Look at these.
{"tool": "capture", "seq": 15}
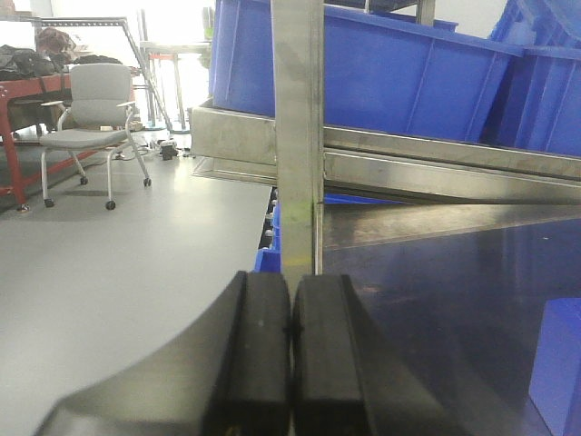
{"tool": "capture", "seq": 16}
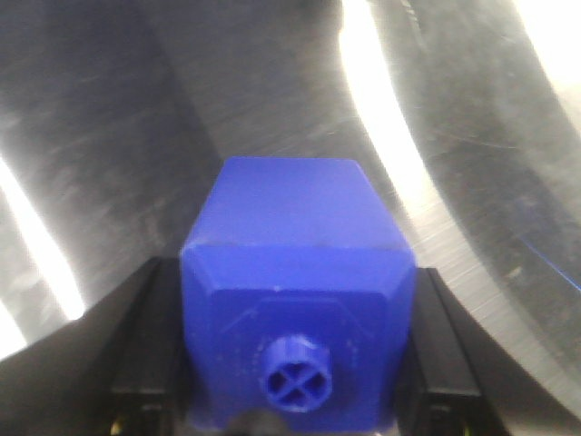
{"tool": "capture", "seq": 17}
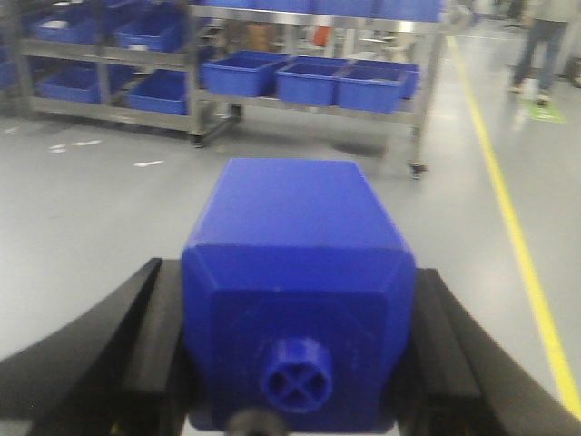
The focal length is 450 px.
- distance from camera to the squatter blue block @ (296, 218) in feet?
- It's about 0.3 ft away.
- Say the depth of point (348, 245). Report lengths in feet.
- Estimated at 0.3 ft.
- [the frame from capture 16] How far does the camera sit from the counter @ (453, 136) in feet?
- 1.0 ft from the camera.
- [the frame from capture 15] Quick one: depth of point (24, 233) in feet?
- 7.8 ft or so.
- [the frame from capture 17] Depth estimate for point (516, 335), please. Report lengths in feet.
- The camera is 5.0 ft from point (516, 335).
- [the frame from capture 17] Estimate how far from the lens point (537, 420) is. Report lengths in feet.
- The depth is 0.2 ft.
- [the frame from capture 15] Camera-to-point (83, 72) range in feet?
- Approximately 10.0 ft.
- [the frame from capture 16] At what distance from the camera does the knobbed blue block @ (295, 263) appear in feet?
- Maybe 0.3 ft.
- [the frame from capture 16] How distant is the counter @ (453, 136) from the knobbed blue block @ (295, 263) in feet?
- 0.9 ft
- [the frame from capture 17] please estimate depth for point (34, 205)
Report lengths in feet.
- 6.9 ft, roughly.
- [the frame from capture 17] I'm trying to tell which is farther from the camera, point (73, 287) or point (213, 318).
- It's point (73, 287).
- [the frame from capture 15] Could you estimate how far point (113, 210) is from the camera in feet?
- The camera is 8.7 ft from point (113, 210).
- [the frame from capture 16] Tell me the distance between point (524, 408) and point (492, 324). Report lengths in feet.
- It comes to 0.8 ft.
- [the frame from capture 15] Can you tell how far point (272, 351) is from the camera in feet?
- Looks like 0.3 ft.
